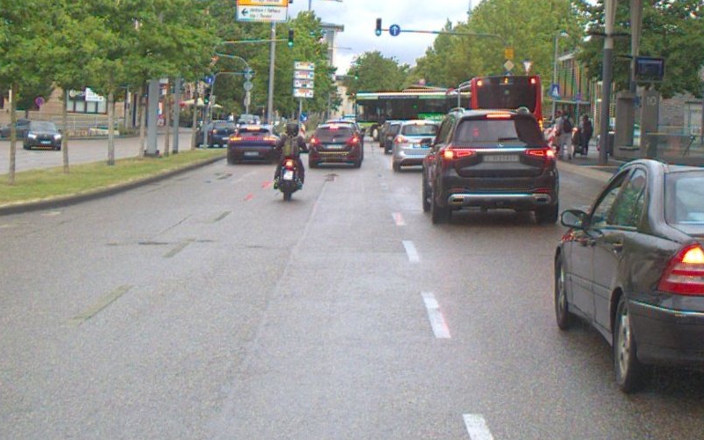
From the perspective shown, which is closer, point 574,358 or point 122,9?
point 574,358

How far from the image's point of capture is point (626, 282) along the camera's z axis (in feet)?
25.7

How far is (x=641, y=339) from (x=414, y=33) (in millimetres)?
64274

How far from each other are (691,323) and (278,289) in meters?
7.12

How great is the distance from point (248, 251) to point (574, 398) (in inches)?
394

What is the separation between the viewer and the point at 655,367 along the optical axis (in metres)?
8.19

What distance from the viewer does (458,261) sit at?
17.2 m

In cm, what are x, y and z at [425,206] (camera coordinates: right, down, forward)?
(143, -26, 2787)

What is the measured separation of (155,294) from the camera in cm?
1378

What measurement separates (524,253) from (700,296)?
10448mm

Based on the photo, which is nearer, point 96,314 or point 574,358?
point 574,358

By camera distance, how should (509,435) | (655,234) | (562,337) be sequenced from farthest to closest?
1. (562,337)
2. (655,234)
3. (509,435)

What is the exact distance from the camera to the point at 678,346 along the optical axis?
7821mm

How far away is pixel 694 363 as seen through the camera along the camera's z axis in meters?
7.84

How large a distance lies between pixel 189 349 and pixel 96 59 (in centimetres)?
2837

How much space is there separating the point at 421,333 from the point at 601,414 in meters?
3.18

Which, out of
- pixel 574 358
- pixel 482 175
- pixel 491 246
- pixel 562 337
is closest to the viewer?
pixel 574 358

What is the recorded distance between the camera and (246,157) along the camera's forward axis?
50.5m

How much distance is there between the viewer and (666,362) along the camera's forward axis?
799 centimetres

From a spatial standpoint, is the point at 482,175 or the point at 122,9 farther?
the point at 122,9

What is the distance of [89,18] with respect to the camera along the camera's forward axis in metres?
38.2

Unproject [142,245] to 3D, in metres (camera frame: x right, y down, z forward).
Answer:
(-2.79, 0.33, 18.78)

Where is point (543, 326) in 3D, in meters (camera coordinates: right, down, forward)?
(1.57, 0.84, 11.89)
